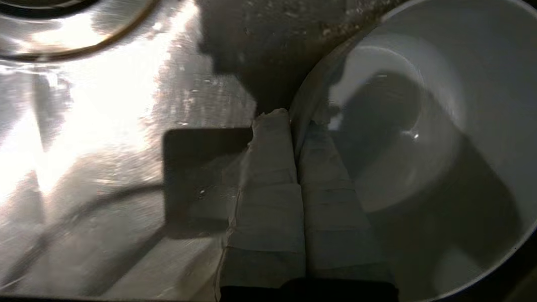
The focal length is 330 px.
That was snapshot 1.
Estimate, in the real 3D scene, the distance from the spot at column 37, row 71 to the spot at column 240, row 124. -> Approximately 9.2 centimetres
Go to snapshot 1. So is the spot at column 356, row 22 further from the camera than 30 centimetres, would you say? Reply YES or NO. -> NO
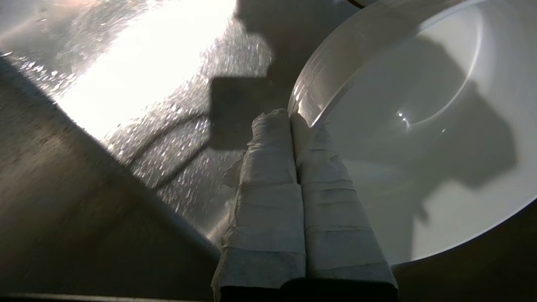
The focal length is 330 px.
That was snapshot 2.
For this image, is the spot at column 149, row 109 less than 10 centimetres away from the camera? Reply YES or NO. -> NO
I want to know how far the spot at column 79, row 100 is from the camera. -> Approximately 22.1 centimetres
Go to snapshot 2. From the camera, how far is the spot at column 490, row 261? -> Approximately 26.7 centimetres
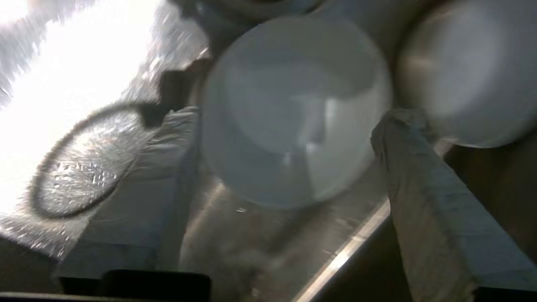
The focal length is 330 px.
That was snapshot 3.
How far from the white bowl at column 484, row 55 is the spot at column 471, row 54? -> Approximately 1.1 centimetres
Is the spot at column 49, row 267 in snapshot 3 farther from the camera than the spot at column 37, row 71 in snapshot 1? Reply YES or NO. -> YES
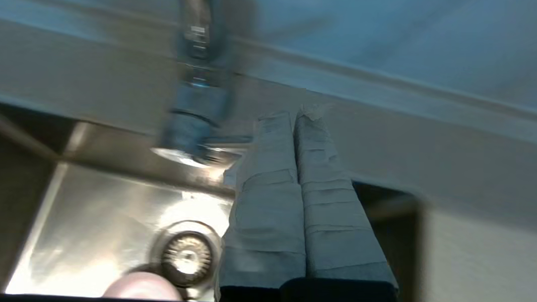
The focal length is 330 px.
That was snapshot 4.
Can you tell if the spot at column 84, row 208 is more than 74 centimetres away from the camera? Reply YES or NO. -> NO
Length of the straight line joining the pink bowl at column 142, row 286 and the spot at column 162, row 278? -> Approximately 3.0 centimetres
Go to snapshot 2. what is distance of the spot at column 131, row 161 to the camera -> Approximately 24.0 centimetres
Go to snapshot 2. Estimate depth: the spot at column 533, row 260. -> Approximately 25.3 centimetres
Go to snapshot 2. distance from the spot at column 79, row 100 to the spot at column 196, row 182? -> Approximately 10.4 centimetres
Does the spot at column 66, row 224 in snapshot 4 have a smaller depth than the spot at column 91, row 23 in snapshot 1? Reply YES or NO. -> NO
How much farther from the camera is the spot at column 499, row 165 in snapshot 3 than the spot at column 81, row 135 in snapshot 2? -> 3.6 centimetres
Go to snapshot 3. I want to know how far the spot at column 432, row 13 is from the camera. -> Approximately 25.3 centimetres
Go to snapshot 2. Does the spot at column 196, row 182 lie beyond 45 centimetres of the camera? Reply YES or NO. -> NO
